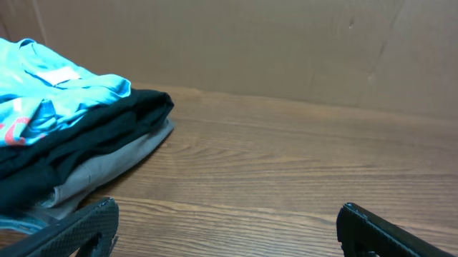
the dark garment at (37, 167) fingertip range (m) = 0.204
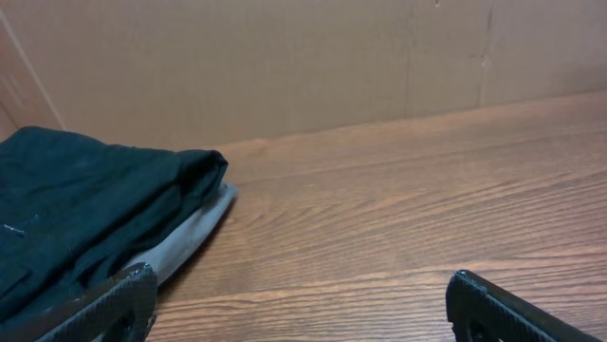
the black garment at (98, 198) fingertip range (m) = 0.287
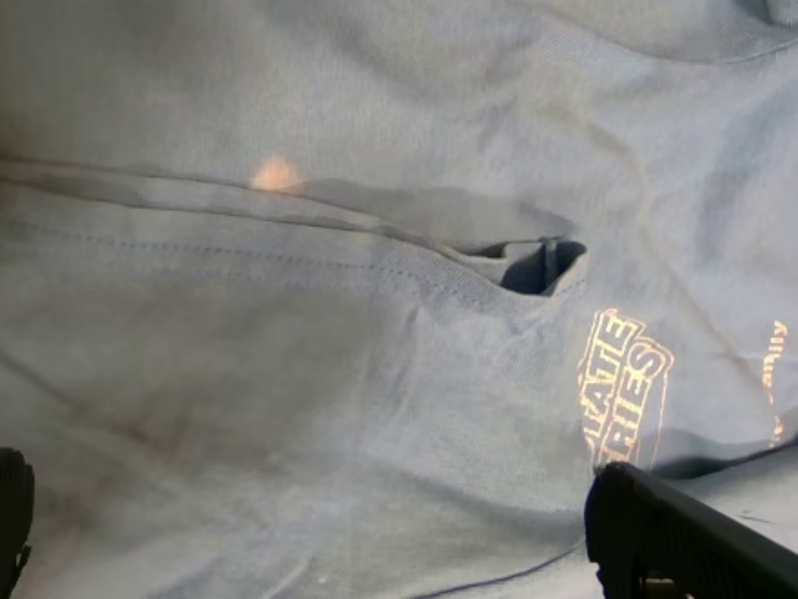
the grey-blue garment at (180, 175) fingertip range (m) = 0.089
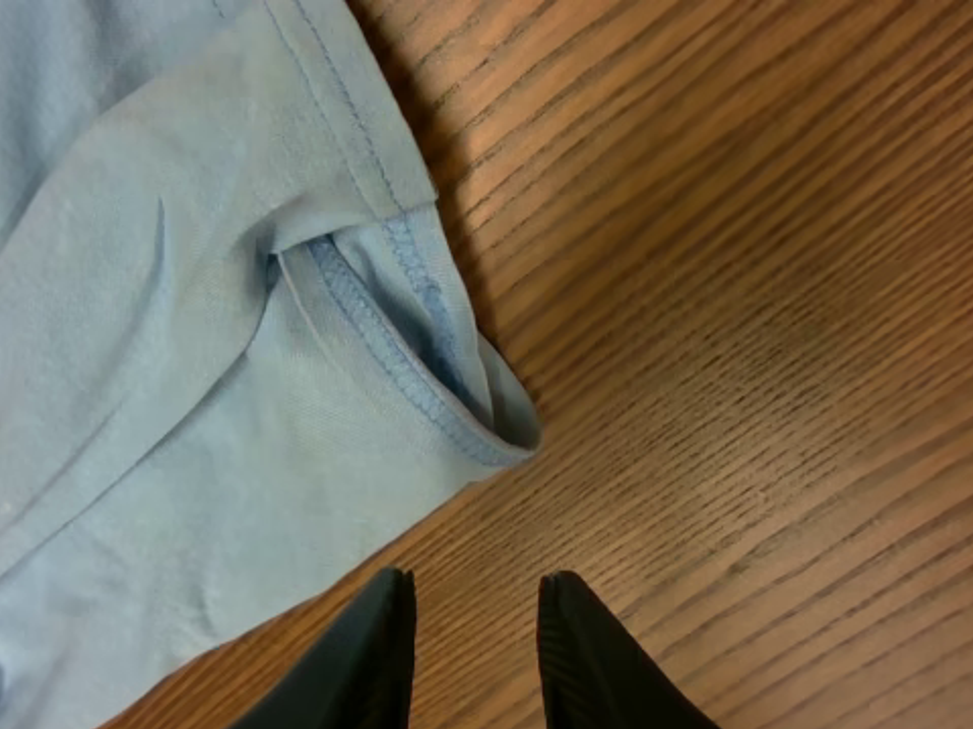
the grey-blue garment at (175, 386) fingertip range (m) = 0.136
